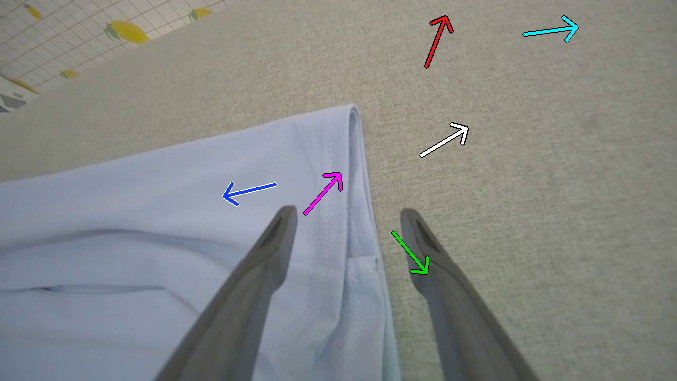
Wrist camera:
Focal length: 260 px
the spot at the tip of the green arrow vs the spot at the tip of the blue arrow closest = the spot at the tip of the green arrow
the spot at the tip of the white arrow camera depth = 150 millimetres
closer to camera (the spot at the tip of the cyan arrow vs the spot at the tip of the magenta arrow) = the spot at the tip of the magenta arrow
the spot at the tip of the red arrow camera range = 192 millimetres
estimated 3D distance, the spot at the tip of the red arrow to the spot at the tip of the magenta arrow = 154 millimetres
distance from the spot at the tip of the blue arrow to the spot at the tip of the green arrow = 126 millimetres
